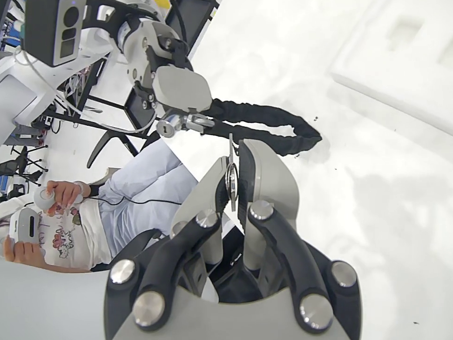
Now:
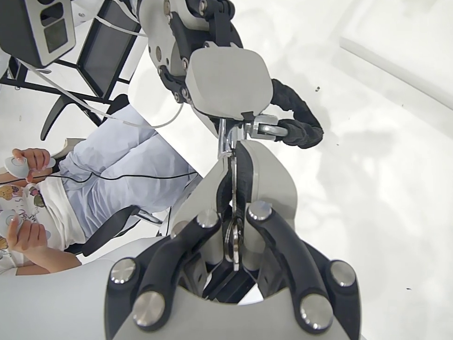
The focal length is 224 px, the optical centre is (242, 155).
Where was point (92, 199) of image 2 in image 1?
[121, 220]
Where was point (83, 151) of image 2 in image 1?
[119, 178]
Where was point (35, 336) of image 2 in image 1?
[47, 321]
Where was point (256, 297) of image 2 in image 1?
hidden
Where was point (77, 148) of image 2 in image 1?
[114, 175]
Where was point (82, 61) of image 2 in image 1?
[129, 103]
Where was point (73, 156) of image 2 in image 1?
[110, 182]
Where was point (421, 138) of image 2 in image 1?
[417, 161]
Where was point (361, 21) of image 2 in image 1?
[349, 58]
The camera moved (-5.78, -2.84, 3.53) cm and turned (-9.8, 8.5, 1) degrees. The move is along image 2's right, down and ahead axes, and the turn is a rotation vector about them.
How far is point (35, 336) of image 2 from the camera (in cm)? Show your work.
Same point in image 1: (47, 321)
Lens distortion: too large to triangulate
Depth ~ 22.5 cm
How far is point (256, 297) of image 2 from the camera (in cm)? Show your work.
Same point in image 1: hidden, so can't triangulate
Depth ~ 71.3 cm
